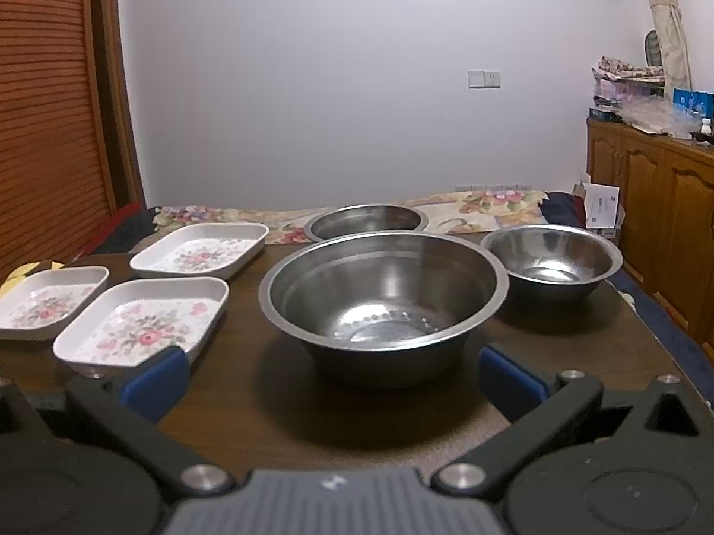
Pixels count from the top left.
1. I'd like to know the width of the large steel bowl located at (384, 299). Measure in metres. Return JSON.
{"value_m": 0.148}
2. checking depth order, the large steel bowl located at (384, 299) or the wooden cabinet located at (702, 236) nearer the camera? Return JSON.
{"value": "large steel bowl"}
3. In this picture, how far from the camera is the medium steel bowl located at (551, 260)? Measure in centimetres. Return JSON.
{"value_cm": 39.4}
